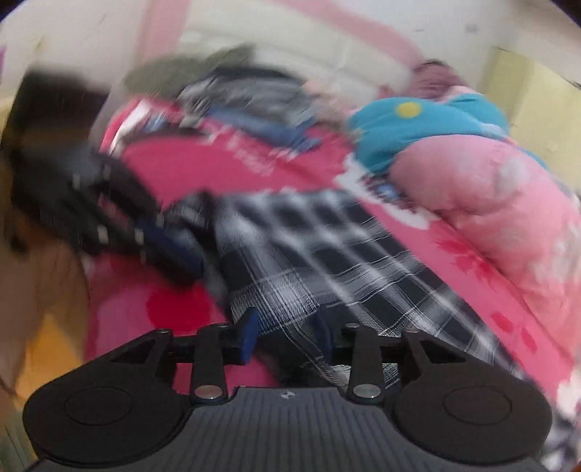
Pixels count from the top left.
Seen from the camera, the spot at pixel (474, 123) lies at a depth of 462 mm.
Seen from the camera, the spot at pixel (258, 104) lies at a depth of 489 mm.
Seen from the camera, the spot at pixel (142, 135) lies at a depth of 383 mm.
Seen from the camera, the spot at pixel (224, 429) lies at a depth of 42 mm.
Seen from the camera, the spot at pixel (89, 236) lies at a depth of 123 mm.
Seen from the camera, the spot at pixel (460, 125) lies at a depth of 467 mm.
